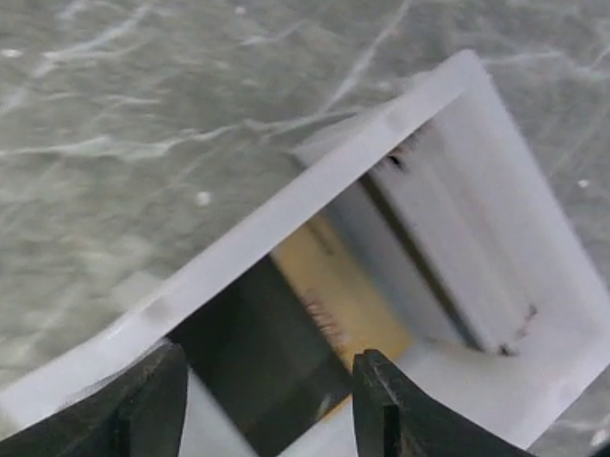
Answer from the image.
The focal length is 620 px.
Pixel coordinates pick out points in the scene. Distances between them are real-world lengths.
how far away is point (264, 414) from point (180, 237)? 8.1 cm
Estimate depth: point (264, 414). 25.0 cm
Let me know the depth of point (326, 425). 25.9 cm
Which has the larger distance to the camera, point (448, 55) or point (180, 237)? Point (448, 55)
